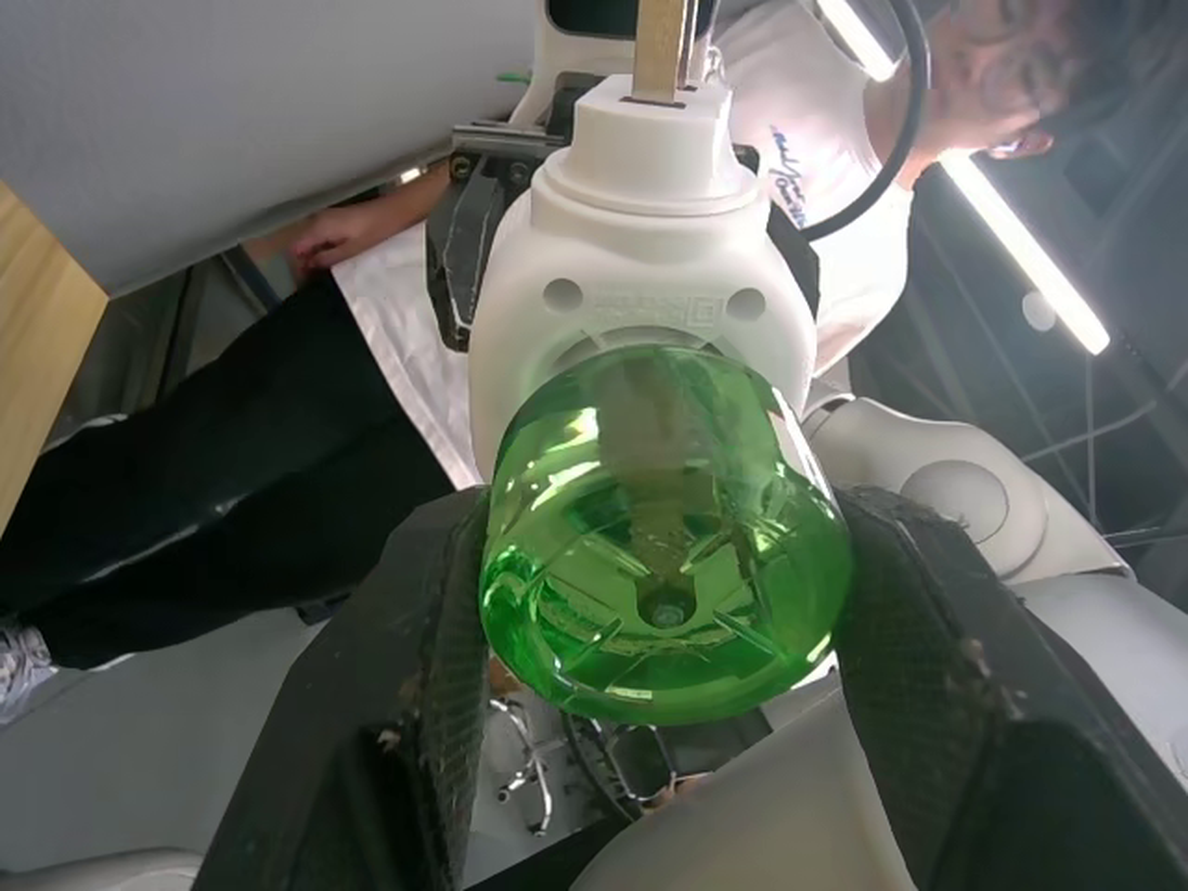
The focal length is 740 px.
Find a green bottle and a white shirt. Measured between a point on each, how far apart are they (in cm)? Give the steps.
Green bottle: pixel (665, 561), depth ≈ 7.9 cm
White shirt: pixel (806, 156), depth ≈ 87.2 cm
Offset in the image plane ≈ 43.8 cm
Depth offset = 87.2 - 7.9 = 79.3 cm
Distance = √(offset in the image plane² + depth offset²) = √(43.8² + 79.3²) = 90.6 cm
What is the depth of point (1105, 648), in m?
0.216
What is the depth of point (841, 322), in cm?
89.3
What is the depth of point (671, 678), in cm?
8.4
